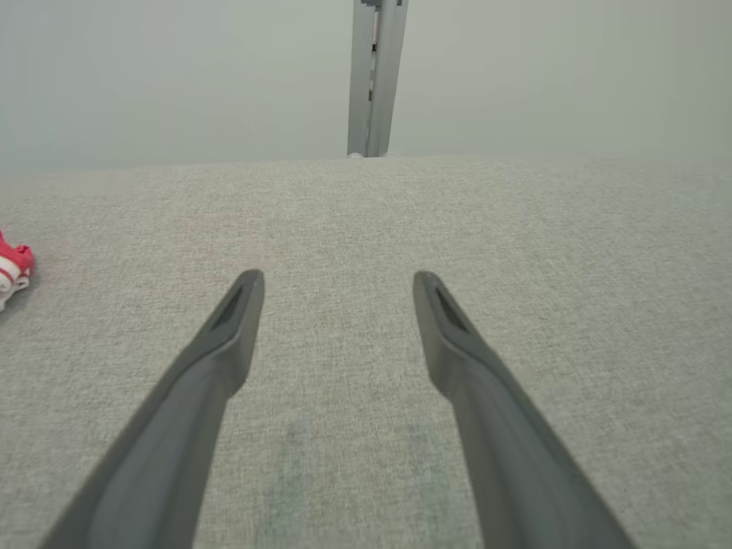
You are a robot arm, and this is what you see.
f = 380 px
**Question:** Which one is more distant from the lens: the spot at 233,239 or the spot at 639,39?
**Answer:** The spot at 639,39.

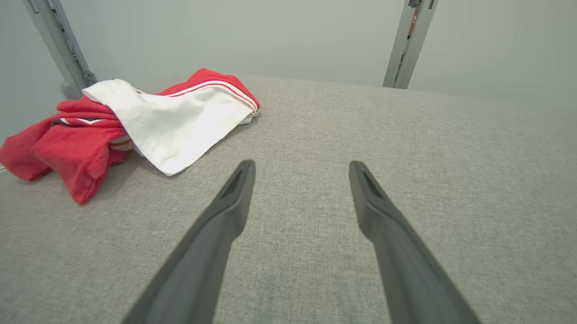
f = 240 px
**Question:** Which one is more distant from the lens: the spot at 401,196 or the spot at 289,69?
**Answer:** The spot at 289,69.

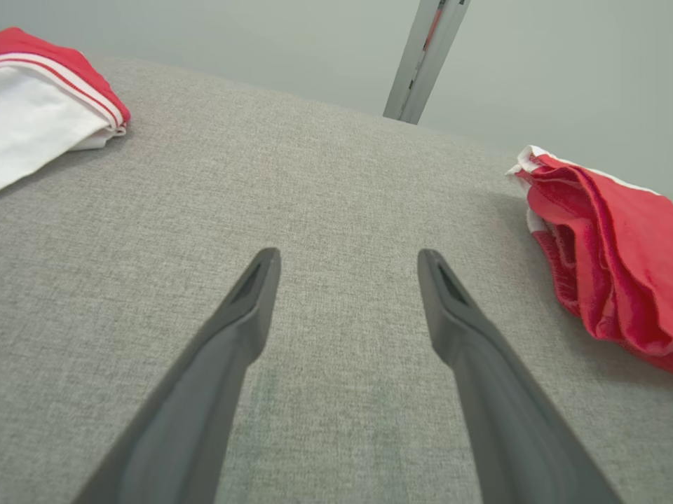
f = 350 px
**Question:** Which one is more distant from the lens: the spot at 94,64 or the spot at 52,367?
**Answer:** The spot at 94,64.

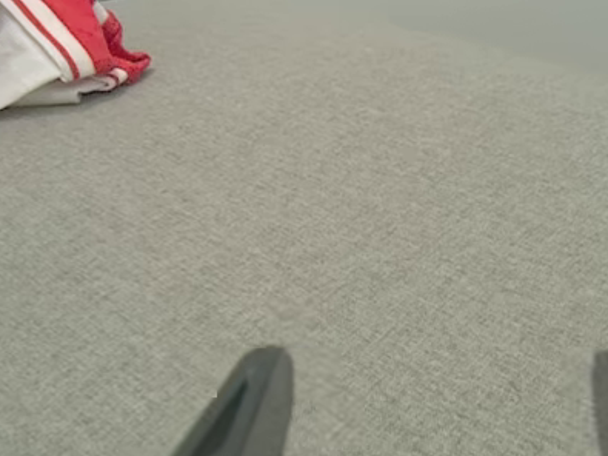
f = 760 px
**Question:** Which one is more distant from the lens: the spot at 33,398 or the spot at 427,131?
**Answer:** The spot at 427,131.

